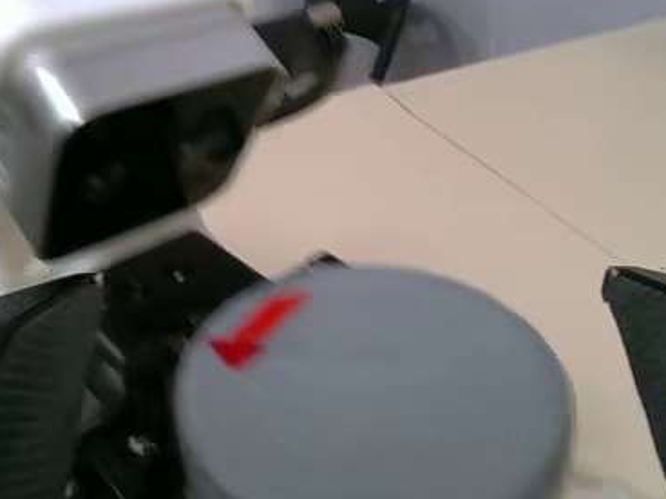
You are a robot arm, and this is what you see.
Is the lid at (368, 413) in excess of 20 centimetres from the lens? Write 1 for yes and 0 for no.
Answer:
0
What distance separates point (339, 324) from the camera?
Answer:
Approximately 9.1 centimetres.
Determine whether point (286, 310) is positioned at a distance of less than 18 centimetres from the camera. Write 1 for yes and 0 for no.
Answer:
1
